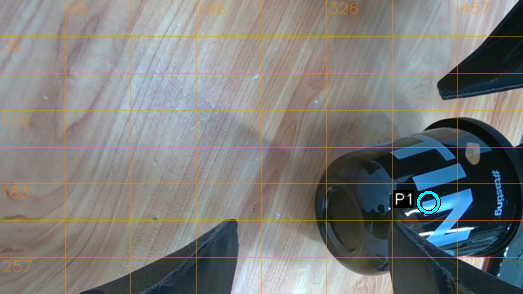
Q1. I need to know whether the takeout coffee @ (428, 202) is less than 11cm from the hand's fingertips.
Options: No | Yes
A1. Yes

